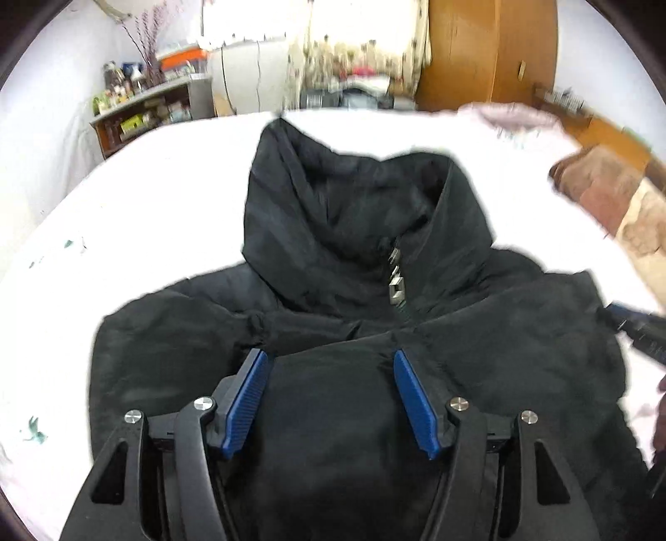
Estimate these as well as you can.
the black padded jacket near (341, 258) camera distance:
0.216 m
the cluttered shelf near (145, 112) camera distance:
0.974 m
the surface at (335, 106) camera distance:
1.222 m
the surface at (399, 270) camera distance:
0.210 m
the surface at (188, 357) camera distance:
0.130 m
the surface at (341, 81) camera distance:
1.168 m
